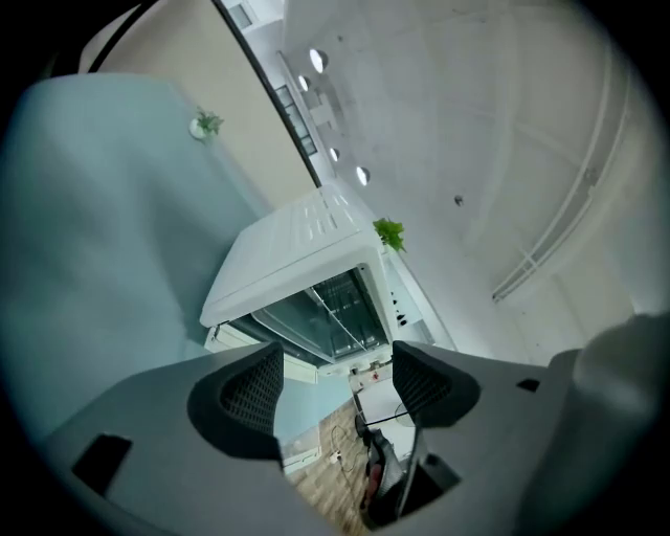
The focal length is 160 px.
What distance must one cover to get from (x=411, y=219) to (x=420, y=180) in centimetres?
100.7

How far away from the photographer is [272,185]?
61.5 centimetres

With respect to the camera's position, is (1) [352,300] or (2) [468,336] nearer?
(1) [352,300]

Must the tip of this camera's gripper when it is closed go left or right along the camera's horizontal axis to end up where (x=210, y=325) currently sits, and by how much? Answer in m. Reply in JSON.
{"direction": "left", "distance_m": 0.176}

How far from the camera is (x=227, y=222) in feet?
1.144

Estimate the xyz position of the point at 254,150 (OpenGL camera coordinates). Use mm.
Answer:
(-311, 439, -482)

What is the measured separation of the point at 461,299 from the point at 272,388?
3.634 metres

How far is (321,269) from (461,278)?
12.320 feet

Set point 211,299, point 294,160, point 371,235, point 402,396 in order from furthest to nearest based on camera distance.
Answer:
point 294,160
point 211,299
point 371,235
point 402,396

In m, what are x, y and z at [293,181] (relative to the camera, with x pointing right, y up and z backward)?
(-0.189, 0.368, -0.631)

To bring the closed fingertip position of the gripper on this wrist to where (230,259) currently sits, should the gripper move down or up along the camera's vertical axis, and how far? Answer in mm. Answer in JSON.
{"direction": "up", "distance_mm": 65}

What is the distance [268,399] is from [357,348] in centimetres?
38.1

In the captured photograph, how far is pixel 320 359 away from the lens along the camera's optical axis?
16.24 inches

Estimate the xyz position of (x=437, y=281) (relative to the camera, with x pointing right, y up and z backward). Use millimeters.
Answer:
(2102, -322, -3002)

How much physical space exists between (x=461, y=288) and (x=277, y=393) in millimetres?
3731

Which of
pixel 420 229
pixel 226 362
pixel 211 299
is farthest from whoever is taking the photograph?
pixel 420 229

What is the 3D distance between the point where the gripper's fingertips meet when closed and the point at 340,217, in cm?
11.2

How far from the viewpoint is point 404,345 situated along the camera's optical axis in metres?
0.076

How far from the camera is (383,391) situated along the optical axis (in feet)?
7.903

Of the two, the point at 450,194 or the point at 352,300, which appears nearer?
the point at 352,300

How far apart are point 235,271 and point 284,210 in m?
0.169

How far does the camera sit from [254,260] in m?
0.209

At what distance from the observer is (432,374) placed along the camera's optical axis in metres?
0.050

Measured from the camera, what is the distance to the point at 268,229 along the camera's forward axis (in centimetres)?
27.1

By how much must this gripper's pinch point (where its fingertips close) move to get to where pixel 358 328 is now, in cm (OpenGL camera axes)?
(5.4, -12.6, -32.6)

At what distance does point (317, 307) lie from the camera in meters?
0.537
